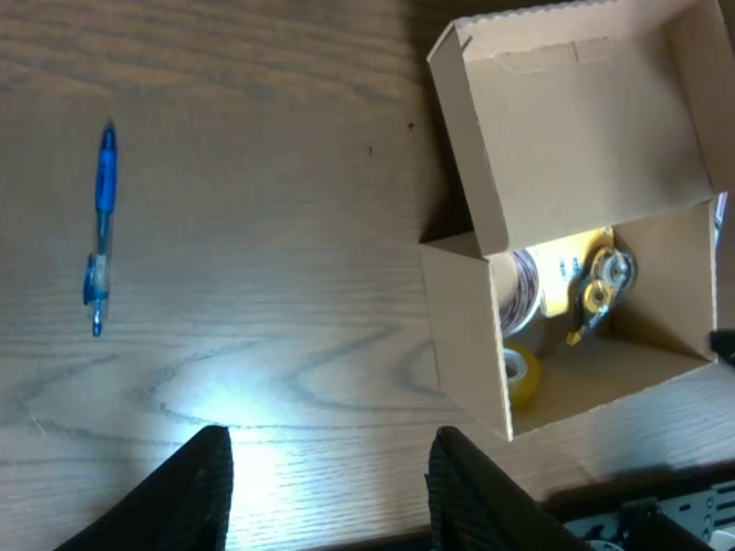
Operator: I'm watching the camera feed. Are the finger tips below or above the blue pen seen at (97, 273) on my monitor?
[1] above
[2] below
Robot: 2
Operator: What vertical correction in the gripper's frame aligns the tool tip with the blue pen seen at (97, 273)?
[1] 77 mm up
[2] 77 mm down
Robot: 2
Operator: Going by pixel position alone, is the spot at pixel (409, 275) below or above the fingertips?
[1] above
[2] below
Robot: 1
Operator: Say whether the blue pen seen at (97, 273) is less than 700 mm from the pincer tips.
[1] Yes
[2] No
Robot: 1
